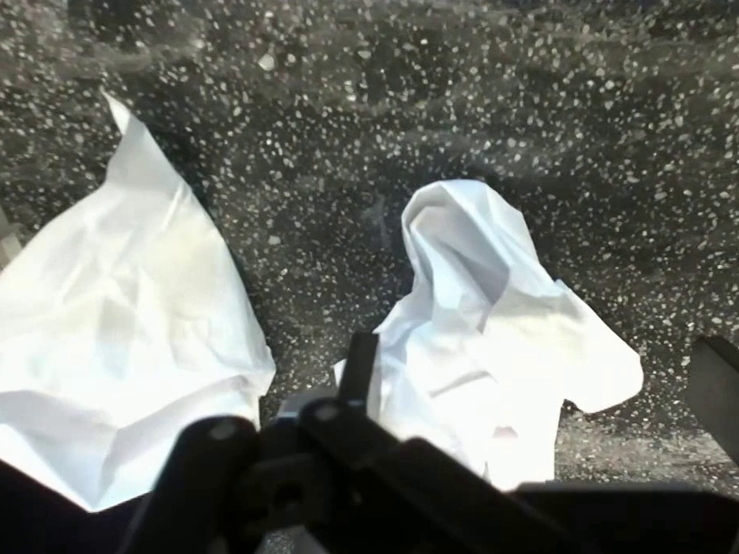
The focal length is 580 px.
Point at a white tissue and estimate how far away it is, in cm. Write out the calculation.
Position in the image: (103, 348)
Edge pixels: (34, 478), (209, 218)
Size in the image = √((209 - 34)² + (478 - 218)²) = 313 px
Real size ≈ 10.4 cm
Depth = focal length × real size / size in the image = 580 × 10.4 / 313 = 19.3 cm
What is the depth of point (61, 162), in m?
0.226
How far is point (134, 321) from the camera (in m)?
0.205
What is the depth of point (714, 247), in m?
0.215
